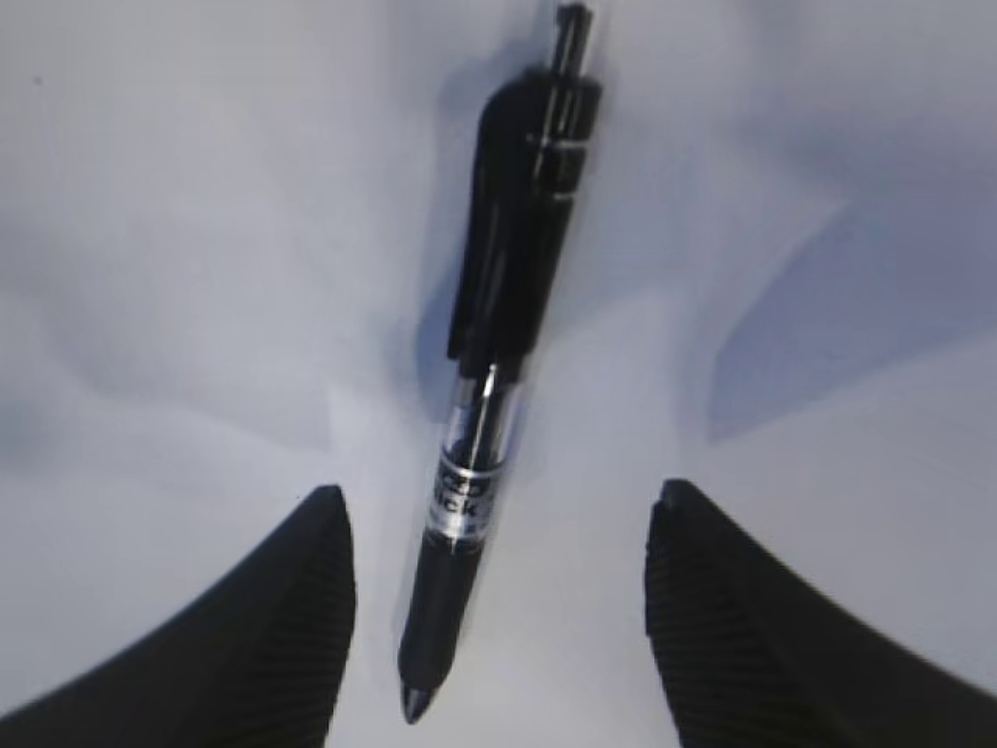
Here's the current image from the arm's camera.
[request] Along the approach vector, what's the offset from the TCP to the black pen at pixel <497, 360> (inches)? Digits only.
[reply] 0.4
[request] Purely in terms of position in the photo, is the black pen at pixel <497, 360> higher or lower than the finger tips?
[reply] higher
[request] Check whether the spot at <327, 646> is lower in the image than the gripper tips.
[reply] yes
